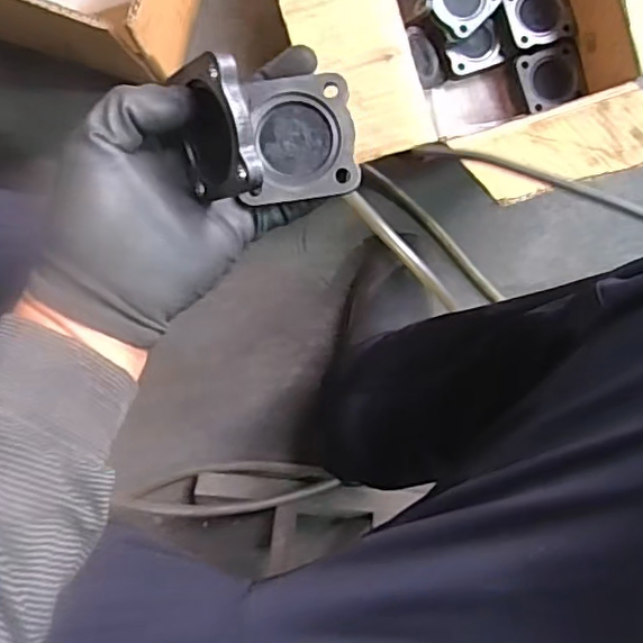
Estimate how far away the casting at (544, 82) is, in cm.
75.7
